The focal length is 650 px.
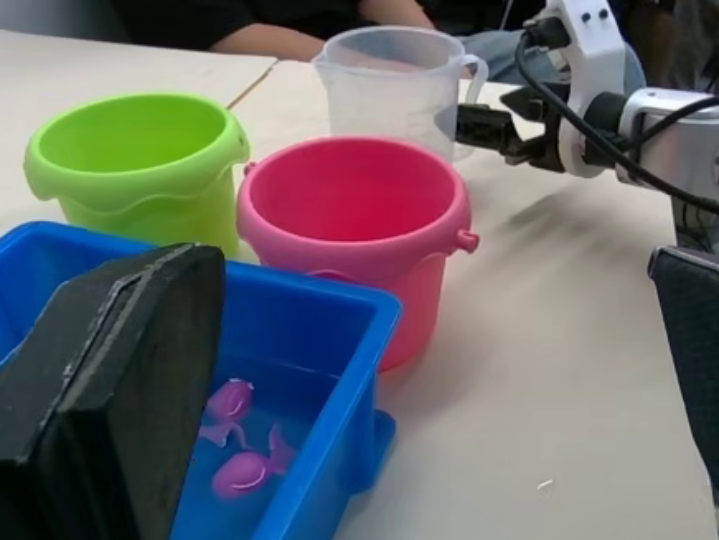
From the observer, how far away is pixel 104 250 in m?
0.309

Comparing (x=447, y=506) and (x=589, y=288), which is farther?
(x=589, y=288)

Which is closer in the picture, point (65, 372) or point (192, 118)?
point (65, 372)

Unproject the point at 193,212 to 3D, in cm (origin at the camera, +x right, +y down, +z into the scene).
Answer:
(-8.9, -3.1, 35.3)

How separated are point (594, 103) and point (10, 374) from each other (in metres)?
0.413

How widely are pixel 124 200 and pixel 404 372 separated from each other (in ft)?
0.548

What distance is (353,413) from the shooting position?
244 millimetres

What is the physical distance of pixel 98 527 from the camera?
0.063m

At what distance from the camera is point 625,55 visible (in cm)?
40.4

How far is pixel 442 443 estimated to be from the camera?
304mm

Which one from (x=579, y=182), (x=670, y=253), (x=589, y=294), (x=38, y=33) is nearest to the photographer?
(x=670, y=253)

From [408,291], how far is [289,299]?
0.056 m

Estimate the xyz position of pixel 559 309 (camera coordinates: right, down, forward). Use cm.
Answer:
(11.8, 2.3, 37.8)

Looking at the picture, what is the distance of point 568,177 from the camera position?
0.500 m

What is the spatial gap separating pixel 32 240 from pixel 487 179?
0.322m

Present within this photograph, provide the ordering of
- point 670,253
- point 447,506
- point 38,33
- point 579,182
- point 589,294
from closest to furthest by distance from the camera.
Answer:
point 670,253 < point 447,506 < point 589,294 < point 579,182 < point 38,33

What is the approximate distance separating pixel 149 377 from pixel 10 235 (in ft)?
0.930

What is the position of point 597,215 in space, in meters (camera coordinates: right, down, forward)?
(0.169, -0.040, 0.455)

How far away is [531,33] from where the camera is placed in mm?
416

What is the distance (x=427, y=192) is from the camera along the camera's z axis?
35.2 cm

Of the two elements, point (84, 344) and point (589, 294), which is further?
point (589, 294)

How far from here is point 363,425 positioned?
0.829ft
